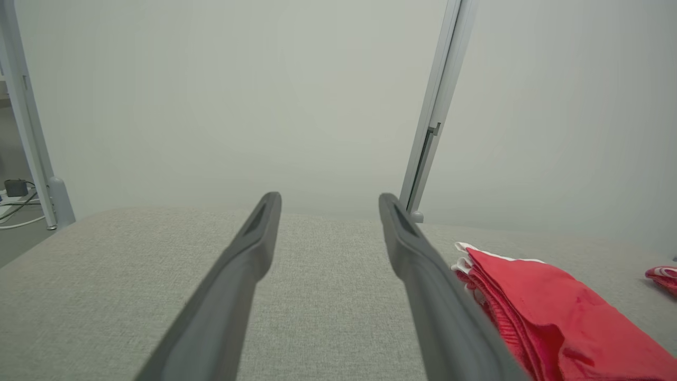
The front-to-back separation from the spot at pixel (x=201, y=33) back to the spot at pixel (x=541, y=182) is 172 millimetres.
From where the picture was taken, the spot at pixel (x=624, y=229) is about 827 millimetres away.
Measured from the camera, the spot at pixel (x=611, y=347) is 214 millimetres away.
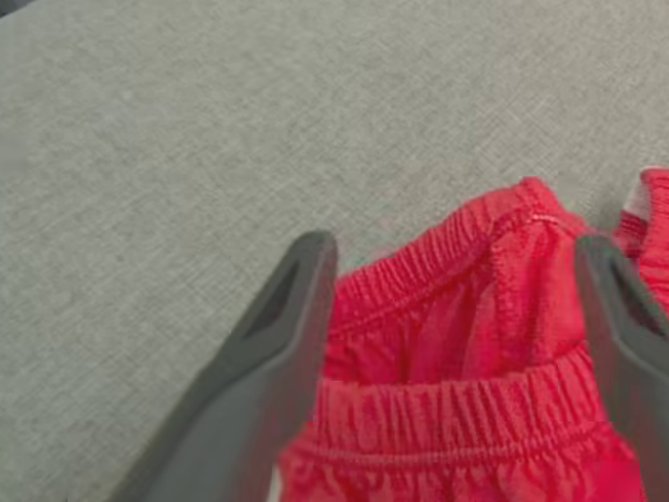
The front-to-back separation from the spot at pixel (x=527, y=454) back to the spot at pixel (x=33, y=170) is 112 millimetres.
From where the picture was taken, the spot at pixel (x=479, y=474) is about 137 millimetres away.
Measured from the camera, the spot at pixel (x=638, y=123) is 254 millimetres away.
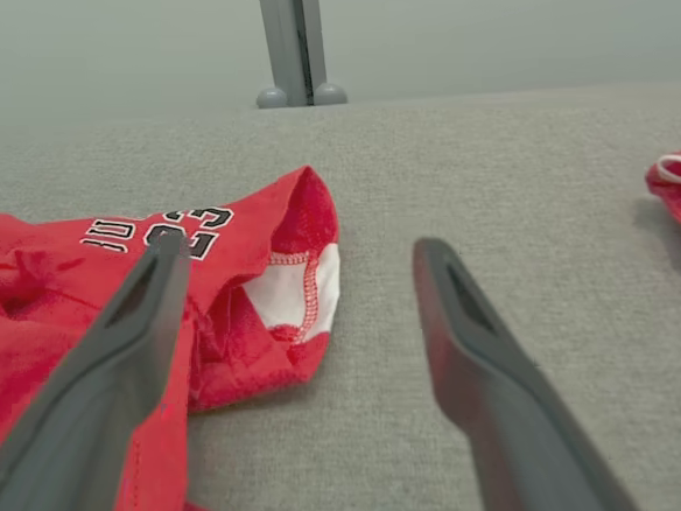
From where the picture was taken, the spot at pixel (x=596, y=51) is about 627 millimetres away.
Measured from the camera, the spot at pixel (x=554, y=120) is 342 millimetres away.
